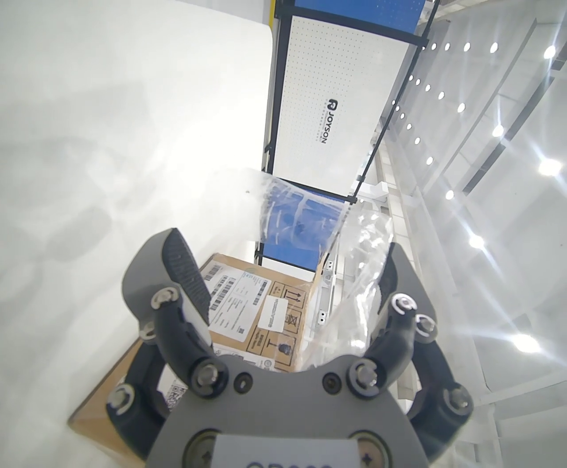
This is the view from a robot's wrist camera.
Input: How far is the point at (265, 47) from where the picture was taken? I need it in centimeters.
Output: 28.2 cm.
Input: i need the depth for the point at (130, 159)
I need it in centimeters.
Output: 14.0 cm.
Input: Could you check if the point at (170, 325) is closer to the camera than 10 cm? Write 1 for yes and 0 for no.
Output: 1
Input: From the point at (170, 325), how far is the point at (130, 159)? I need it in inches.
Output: 5.2 in.
